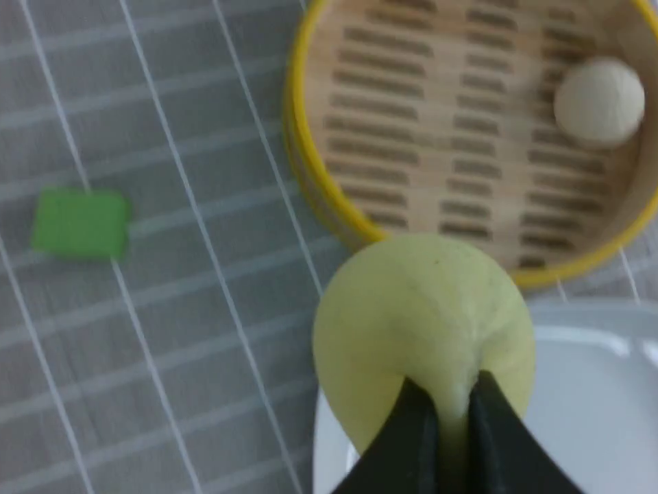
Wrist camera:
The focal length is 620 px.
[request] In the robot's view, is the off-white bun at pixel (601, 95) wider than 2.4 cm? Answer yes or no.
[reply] Yes.
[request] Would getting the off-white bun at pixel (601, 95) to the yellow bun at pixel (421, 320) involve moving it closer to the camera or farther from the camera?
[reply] Closer.
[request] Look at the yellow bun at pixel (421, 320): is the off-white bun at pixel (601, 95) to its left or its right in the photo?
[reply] Right.
